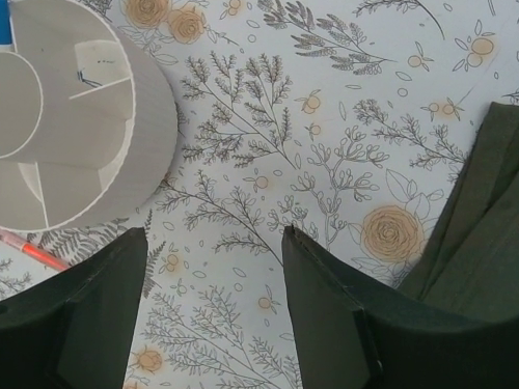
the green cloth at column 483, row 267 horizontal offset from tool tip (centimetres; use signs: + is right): 15.9
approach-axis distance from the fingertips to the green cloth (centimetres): 3.6
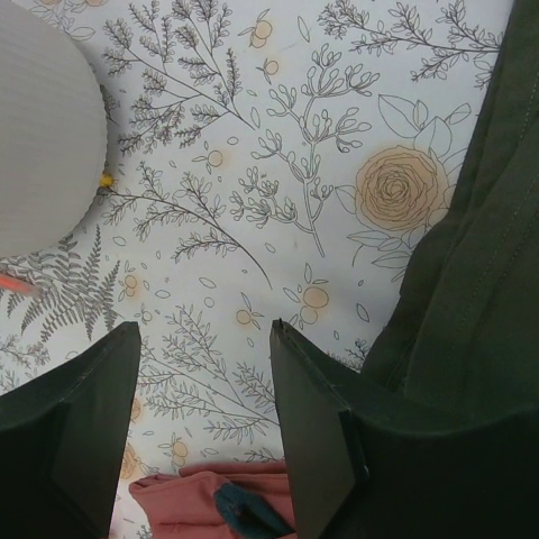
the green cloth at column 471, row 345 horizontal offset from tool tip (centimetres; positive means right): 10.4
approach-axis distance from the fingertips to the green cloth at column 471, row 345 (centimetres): 0.7
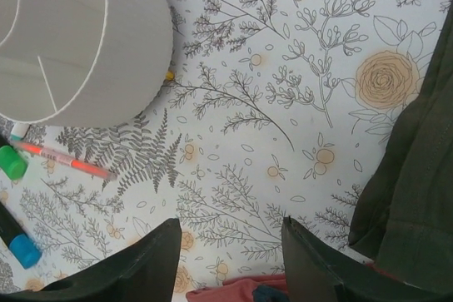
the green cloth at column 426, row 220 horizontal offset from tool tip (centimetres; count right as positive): 11.6
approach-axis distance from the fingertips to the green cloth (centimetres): 2.6
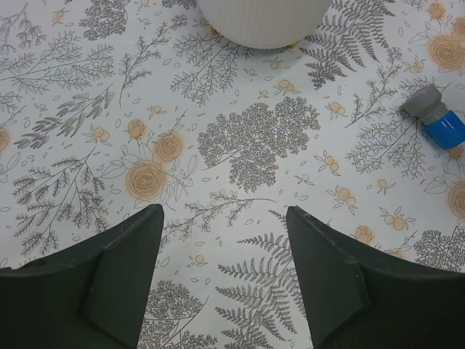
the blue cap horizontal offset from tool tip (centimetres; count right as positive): 21.7
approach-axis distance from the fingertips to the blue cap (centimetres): 13.2
